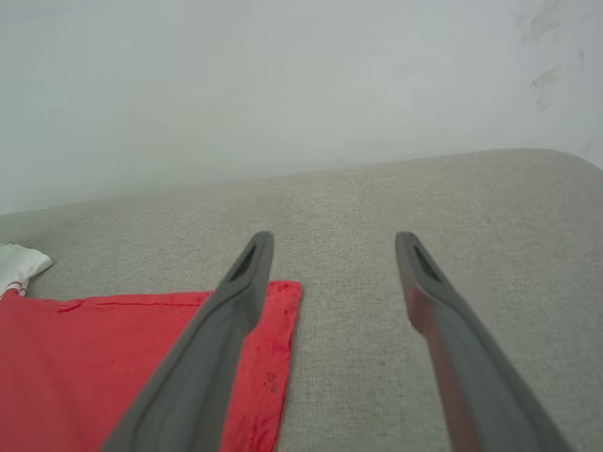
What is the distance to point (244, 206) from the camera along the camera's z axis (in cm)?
36.9

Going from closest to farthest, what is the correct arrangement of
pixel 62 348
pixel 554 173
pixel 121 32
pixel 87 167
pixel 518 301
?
pixel 518 301, pixel 62 348, pixel 554 173, pixel 121 32, pixel 87 167

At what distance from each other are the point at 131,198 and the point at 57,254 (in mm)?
120

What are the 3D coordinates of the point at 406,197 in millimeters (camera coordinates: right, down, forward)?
(112, -31, 320)

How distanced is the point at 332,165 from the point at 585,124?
1.528ft

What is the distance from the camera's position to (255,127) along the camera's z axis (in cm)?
57.5

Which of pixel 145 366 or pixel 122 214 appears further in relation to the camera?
pixel 122 214

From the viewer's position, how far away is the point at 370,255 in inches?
10.40

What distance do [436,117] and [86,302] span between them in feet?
1.824

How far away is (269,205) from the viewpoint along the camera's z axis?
1.180 feet

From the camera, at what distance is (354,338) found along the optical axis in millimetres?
212

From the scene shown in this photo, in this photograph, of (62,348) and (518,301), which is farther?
(62,348)

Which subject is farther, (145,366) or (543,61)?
(543,61)

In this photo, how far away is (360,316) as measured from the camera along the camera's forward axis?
224mm

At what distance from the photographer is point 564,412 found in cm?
15.5

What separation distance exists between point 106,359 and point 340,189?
269 millimetres

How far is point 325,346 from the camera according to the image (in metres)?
0.212

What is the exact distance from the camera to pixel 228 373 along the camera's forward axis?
0.230 feet

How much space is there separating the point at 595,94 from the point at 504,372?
0.653 meters

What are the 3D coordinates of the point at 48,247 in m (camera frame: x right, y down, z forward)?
(-0.307, 0.026, 0.390)

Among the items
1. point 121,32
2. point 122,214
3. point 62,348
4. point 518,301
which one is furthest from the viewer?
point 121,32

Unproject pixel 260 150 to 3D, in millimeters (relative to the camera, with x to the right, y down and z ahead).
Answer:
(-78, -148, 607)
